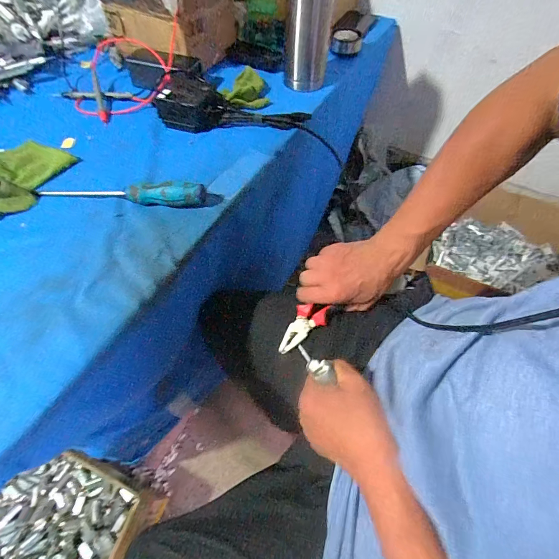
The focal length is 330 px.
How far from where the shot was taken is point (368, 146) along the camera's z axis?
38.58 inches

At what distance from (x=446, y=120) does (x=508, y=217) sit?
13.29 inches

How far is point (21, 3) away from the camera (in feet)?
2.17

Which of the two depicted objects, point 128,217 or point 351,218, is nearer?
point 128,217

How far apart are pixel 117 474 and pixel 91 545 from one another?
131 mm

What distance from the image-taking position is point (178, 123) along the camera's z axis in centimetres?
54.0

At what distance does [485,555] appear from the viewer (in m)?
0.21

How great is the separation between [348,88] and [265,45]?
0.699 feet

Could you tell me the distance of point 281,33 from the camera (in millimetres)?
691

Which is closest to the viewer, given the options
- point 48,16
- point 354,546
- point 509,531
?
point 509,531

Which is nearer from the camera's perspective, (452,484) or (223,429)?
(452,484)

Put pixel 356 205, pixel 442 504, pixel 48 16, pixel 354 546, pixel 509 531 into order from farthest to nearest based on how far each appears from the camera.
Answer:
pixel 356 205
pixel 48 16
pixel 354 546
pixel 442 504
pixel 509 531

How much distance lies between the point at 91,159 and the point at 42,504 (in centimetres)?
75.6

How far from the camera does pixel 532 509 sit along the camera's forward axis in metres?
0.20

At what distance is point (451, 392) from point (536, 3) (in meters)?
0.88

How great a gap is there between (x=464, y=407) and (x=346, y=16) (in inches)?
33.63

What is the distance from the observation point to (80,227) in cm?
42.8

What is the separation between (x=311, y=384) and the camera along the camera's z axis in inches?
12.85

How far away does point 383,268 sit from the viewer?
41.0 centimetres

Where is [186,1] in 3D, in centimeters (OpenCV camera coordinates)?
(-15.3, -45.6, 54.8)

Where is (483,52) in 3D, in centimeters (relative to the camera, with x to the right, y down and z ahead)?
(48.8, -54.4, 79.9)

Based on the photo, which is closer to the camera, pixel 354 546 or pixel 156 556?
pixel 354 546

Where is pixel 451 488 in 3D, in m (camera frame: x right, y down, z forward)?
(0.122, 0.148, 0.237)
